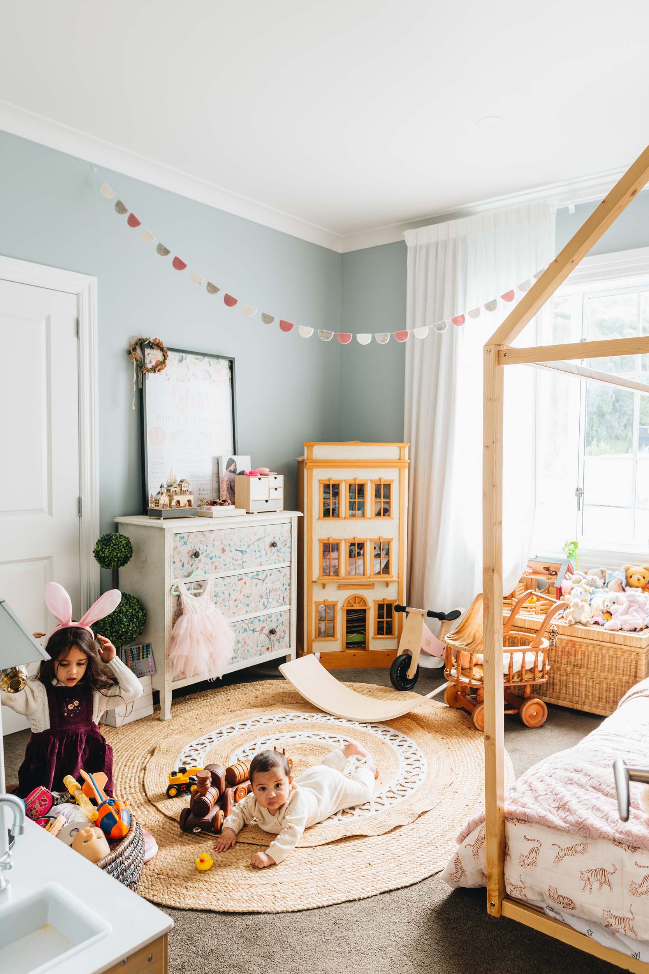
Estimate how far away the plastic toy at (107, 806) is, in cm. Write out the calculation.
Edges: (81, 770), (123, 836)
Actual size ≈ 21.5 cm
Apparent size = √((123 − 81)² + (836 − 770)²) = 78 px
Focal length ≈ 680 px
Depth = focal length × actual size / apparent size = 680 × 21.5 / 78 = 187.4 cm
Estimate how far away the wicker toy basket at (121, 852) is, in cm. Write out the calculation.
Edges: (134, 815), (109, 874)
Actual size ≈ 16.8 cm
Apparent size = √((134 − 109)² + (874 − 815)²) = 64 px
Depth = focal length × actual size / apparent size = 680 × 16.8 / 64 = 178.5 cm
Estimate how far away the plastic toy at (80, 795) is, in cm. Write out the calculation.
Edges: (65, 776), (96, 819)
Actual size ≈ 14.4 cm
Apparent size = √((96 − 65)² + (819 − 776)²) = 53 px
Depth = focal length × actual size / apparent size = 680 × 14.4 / 53 = 184.8 cm
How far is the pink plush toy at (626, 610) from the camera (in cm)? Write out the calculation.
Edges: (606, 605), (648, 605)
Actual size ≈ 20.7 cm
Apparent size = 648 − 606 = 42 px
Depth = focal length × actual size / apparent size = 680 × 20.7 / 42 = 335.1 cm
